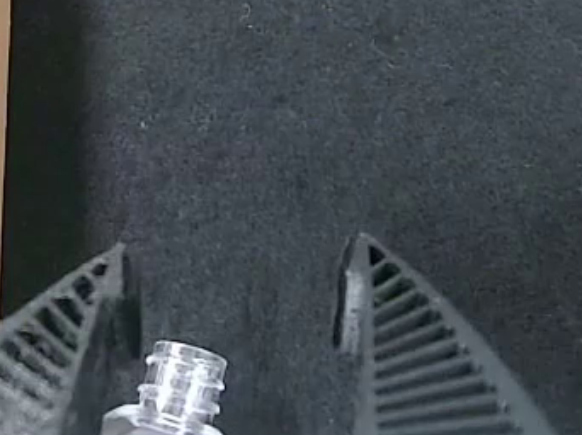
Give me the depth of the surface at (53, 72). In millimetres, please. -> 257
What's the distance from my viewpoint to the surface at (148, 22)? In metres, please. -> 0.260
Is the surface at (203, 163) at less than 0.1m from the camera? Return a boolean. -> False
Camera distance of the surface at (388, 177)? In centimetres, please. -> 22.7
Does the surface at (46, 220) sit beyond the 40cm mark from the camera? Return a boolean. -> False
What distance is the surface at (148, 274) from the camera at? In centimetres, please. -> 22.4
